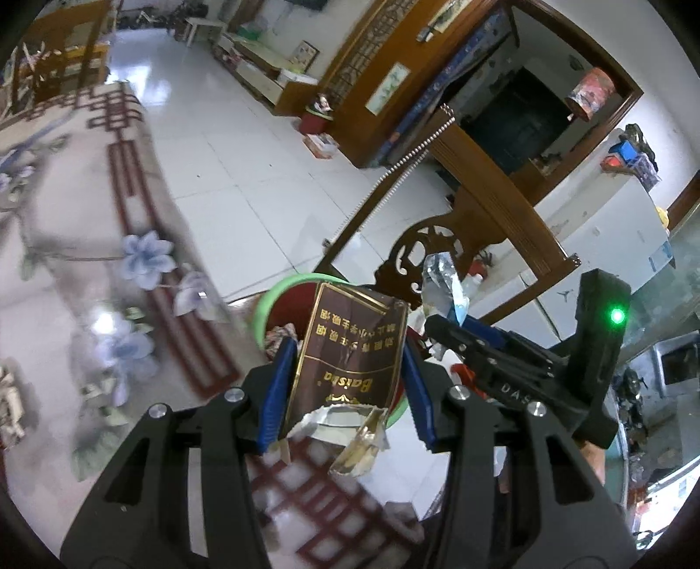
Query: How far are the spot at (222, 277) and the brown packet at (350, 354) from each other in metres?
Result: 1.06 meters
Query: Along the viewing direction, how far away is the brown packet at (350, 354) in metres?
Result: 0.11 meters
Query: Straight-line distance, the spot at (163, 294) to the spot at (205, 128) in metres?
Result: 1.88 meters
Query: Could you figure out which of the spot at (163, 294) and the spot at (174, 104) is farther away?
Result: the spot at (174, 104)
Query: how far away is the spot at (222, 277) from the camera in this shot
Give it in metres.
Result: 1.03 meters
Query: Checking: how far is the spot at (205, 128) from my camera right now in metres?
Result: 1.50 meters
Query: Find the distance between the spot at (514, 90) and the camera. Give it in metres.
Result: 2.45 meters
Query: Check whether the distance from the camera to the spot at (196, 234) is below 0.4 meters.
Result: no
